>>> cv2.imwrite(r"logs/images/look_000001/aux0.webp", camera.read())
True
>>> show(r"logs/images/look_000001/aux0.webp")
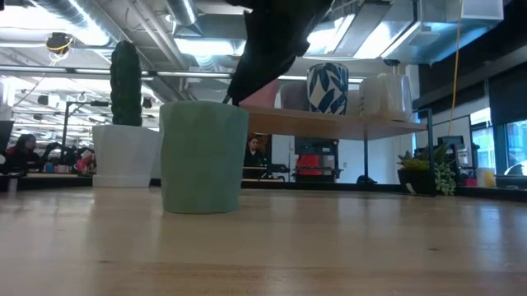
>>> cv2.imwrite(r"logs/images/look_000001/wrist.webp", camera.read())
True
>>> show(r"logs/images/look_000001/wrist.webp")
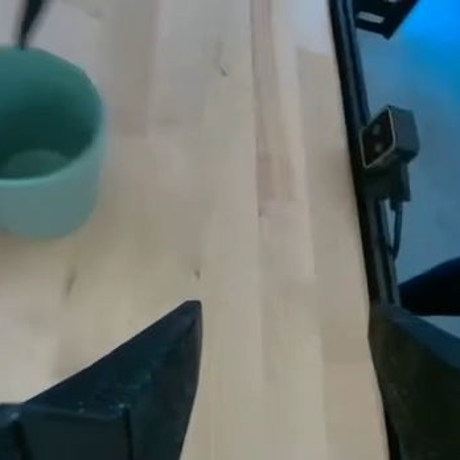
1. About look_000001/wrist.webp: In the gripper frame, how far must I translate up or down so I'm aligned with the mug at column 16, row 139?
up: 2.2 centimeters
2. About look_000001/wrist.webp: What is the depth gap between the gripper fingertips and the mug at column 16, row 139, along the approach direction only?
approx. 20.4 centimeters
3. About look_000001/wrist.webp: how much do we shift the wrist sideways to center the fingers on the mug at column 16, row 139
left: 16.9 centimeters
